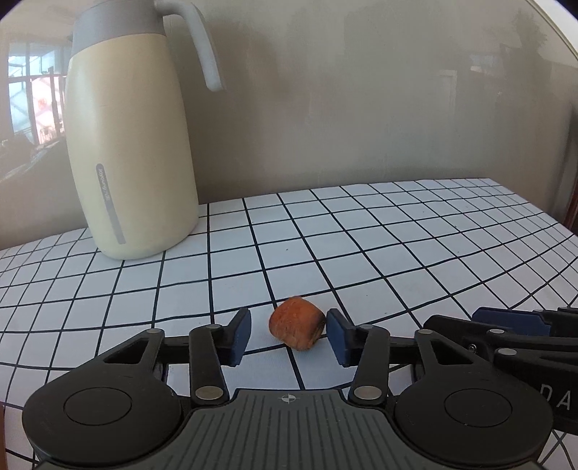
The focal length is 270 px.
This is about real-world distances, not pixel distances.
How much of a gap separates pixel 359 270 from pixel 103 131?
0.251 meters

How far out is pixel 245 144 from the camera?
13.40 inches

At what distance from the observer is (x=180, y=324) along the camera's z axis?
0.589ft

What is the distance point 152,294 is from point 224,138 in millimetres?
223

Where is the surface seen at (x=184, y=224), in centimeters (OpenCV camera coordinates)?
(-10.6, -2.6, 25.8)

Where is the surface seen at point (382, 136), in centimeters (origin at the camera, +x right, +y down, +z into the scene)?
(14.5, -17.6, 37.8)

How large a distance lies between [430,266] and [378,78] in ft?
0.939

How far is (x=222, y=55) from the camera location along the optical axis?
268 millimetres

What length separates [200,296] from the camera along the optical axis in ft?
0.671

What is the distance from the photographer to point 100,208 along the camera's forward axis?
199 millimetres

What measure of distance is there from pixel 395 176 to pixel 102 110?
42.4 cm

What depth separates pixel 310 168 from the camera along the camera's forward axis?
38.1cm

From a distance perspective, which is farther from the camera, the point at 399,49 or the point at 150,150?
the point at 399,49

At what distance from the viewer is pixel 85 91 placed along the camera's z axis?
0.148 metres

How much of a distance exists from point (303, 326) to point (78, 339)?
17.8 cm

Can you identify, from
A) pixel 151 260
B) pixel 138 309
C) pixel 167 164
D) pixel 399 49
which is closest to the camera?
pixel 138 309

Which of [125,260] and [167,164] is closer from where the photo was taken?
[167,164]

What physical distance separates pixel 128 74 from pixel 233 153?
0.637 feet

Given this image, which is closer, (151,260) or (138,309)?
(138,309)

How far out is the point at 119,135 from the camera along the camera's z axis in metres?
0.176

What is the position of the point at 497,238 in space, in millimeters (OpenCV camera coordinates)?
(261, -15, 263)

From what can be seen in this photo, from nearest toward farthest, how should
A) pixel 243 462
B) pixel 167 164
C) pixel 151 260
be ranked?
pixel 243 462 < pixel 167 164 < pixel 151 260

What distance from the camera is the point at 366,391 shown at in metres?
0.061
